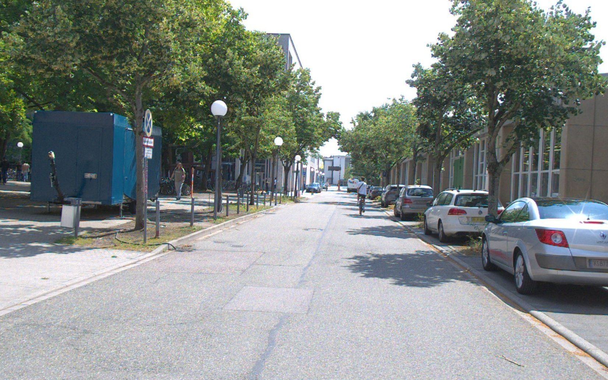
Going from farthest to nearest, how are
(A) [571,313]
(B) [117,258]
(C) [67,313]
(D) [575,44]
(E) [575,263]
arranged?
(D) [575,44]
(B) [117,258]
(E) [575,263]
(A) [571,313]
(C) [67,313]

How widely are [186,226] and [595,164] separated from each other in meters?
12.3

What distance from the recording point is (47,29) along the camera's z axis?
12778 millimetres

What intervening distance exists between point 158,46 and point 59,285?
6.68 metres

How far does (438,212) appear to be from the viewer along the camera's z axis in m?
17.9

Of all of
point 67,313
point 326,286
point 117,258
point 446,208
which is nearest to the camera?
point 67,313

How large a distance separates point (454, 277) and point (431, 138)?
15176 millimetres

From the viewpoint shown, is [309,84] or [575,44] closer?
[575,44]

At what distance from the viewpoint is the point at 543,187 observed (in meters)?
21.8

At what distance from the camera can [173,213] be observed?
22734 mm

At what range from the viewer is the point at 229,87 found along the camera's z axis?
21727 mm

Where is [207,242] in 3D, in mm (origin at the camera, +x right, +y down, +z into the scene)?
(-2494, 1285, 15334)

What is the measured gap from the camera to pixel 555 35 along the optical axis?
12.9 meters

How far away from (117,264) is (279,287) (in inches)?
134

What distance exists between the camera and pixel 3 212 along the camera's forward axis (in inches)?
704

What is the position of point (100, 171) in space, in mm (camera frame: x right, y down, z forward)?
(-6007, -518, 17455)

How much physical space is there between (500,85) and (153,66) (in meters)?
8.48

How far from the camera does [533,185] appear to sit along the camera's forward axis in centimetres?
2293

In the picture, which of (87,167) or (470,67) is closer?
(470,67)

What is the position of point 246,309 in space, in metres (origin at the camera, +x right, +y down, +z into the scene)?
(-0.72, 1.42, 7.42)

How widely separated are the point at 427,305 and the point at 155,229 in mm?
9712

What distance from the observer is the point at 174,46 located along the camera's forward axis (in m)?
15.6

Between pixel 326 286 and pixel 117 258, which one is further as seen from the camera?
pixel 117 258
